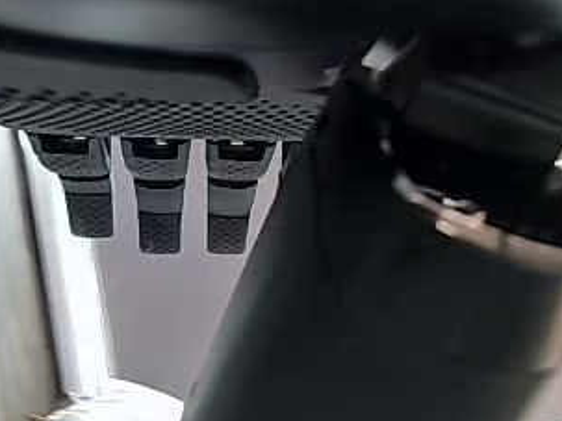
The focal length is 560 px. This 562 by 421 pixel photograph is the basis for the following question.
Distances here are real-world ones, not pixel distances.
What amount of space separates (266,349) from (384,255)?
2.1 cm

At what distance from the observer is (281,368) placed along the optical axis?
7.7 cm

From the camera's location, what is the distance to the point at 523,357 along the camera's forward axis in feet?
0.257

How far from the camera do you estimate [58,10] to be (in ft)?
0.243

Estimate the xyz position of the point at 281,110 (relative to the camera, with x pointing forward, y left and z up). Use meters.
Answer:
(0.095, 0.000, 0.017)

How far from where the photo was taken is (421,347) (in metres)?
0.077

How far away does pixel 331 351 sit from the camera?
0.077 m

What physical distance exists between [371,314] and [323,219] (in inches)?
0.55

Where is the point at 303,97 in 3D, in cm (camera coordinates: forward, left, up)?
(8.8, -0.3, 1.7)

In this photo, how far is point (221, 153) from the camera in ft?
0.508

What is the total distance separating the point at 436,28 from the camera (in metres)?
0.079

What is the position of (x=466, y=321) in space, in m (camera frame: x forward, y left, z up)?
(0.077, -0.024, -0.015)

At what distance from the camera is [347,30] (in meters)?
0.078

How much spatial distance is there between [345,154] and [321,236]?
0.012 m

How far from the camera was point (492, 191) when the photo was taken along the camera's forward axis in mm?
80
